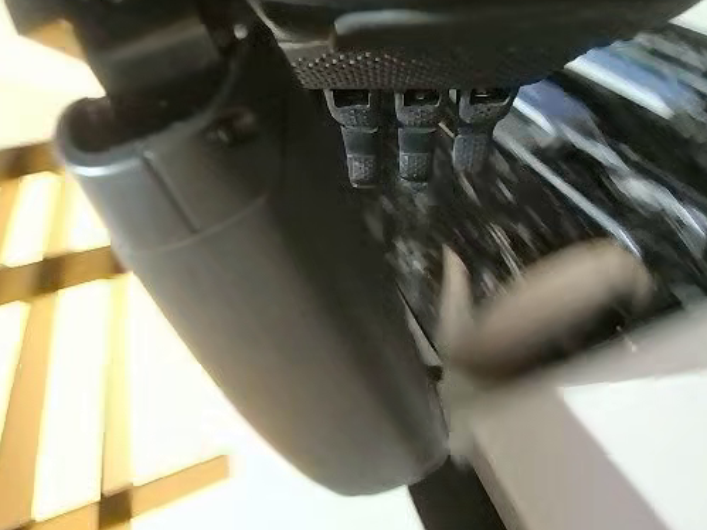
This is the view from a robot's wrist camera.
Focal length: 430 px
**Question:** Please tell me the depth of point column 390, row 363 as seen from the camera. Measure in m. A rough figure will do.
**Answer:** around 0.09 m

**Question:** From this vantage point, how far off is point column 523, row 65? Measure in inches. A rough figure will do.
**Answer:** around 3 in

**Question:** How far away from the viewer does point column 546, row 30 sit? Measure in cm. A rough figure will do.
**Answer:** around 6 cm

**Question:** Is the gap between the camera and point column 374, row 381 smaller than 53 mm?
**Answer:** no

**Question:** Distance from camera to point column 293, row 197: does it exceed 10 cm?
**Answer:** no

